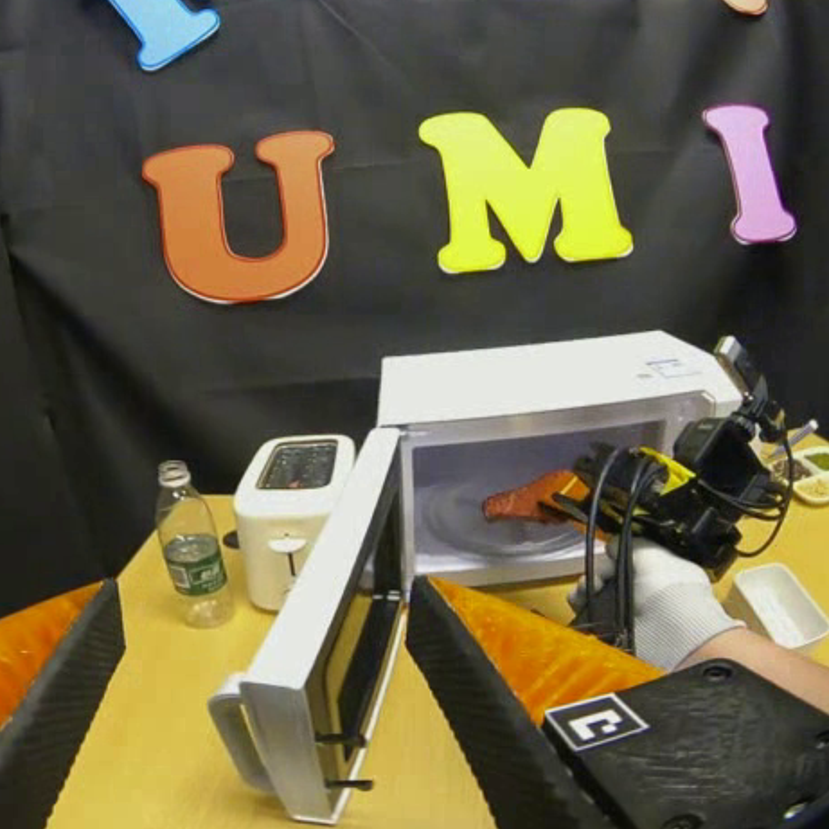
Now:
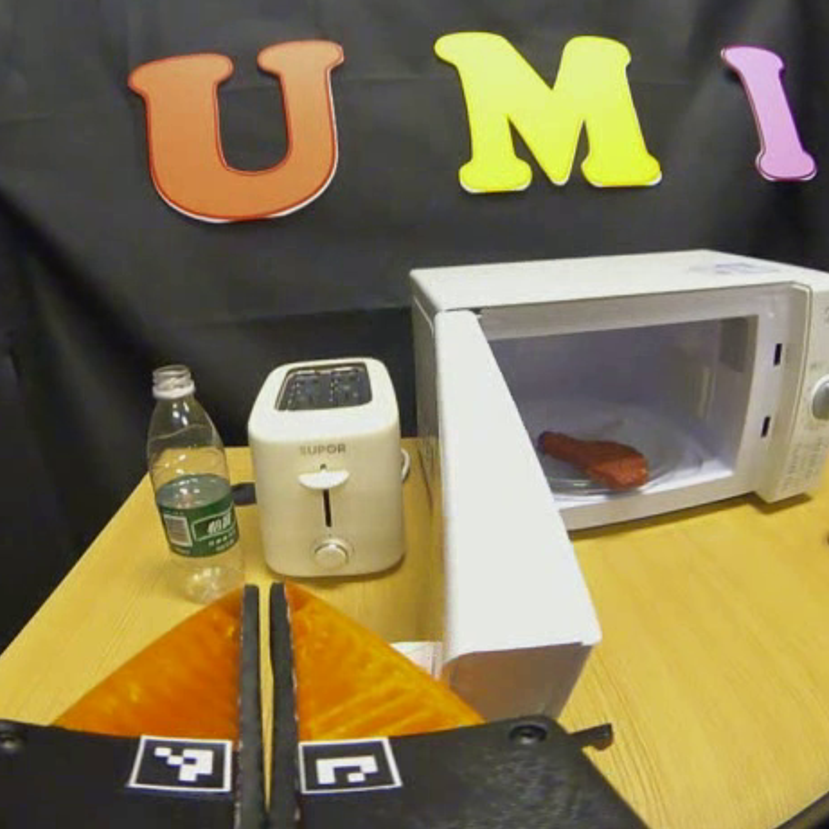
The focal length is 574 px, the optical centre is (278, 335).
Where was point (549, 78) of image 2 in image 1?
[527, 156]
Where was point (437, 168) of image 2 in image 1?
[419, 250]
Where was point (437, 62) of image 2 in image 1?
[421, 146]
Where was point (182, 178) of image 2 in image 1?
[191, 264]
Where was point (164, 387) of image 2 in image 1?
[166, 478]
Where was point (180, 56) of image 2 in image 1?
[186, 147]
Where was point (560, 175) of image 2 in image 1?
[533, 253]
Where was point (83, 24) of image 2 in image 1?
[98, 109]
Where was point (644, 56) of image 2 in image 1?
[624, 124]
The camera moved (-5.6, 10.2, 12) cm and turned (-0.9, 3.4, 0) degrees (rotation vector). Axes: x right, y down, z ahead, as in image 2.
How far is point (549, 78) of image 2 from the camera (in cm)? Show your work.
Match in image 1: (527, 156)
Lens distortion: too large to triangulate
Estimated depth ≈ 73.2 cm
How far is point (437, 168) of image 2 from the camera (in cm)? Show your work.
Match in image 1: (419, 250)
Lens distortion: too large to triangulate
Estimated depth ≈ 76.6 cm
